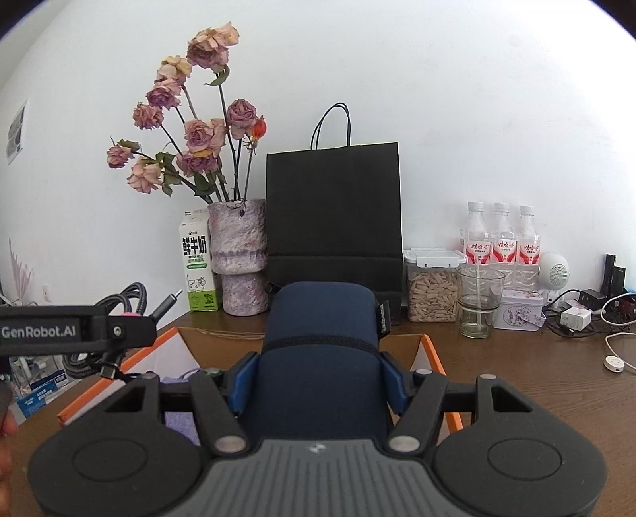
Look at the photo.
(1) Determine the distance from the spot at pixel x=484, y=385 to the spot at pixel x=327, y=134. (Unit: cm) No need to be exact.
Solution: around 60 cm
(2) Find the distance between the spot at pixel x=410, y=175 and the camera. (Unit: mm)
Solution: around 563 mm
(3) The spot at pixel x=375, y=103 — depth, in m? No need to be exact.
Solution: around 0.53 m
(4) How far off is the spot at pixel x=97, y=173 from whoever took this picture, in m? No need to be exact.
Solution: around 0.76 m
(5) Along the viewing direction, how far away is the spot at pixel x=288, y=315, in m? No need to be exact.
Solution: around 0.15 m
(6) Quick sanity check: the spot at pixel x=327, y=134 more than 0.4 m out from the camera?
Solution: yes
